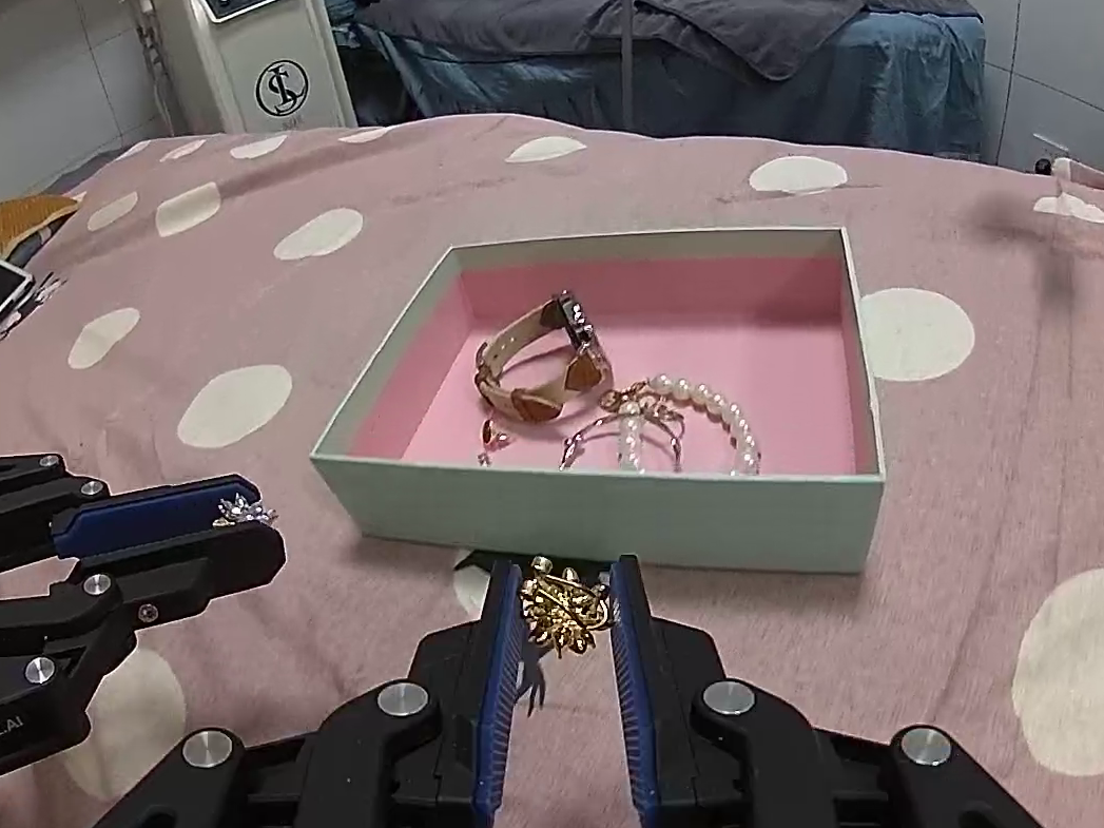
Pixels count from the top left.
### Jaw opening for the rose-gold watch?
5.7 centimetres

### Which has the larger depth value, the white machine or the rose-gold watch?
The white machine

